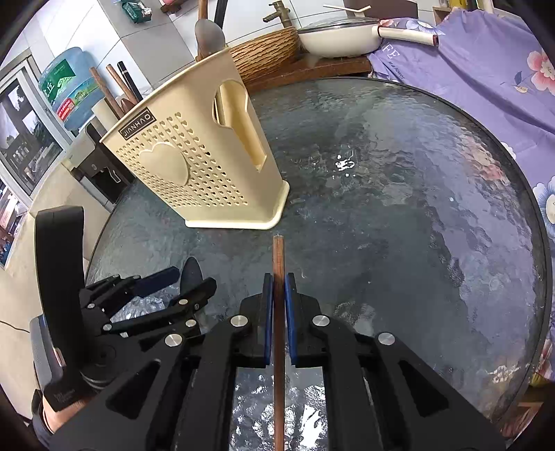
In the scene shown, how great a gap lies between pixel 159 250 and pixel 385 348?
0.282 m

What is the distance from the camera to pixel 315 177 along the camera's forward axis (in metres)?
0.228

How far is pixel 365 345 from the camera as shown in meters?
0.068

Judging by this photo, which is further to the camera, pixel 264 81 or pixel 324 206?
pixel 264 81

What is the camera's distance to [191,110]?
4.22 inches

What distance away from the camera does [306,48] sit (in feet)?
1.765

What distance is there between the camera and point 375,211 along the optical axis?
177 millimetres

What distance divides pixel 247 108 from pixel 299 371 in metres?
0.201

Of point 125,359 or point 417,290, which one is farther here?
point 417,290

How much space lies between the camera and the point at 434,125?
21.1cm

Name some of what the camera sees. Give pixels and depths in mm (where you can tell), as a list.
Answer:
- white pan (338, 37)
- water bottle (69, 86)
- grey spatula (207, 33)
- brown wooden chopstick (278, 263): 128 mm
- woven basket (267, 52): 524 mm

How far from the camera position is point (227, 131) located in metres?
0.130

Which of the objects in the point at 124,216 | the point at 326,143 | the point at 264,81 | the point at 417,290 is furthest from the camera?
the point at 264,81

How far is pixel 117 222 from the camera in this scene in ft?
1.244

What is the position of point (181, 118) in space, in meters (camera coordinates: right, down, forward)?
(-0.060, -0.066, 0.112)

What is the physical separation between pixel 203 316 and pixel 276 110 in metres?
0.378

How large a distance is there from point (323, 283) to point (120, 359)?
0.146 m

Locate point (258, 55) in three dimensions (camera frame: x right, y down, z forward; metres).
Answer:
(-0.060, -0.538, 0.525)
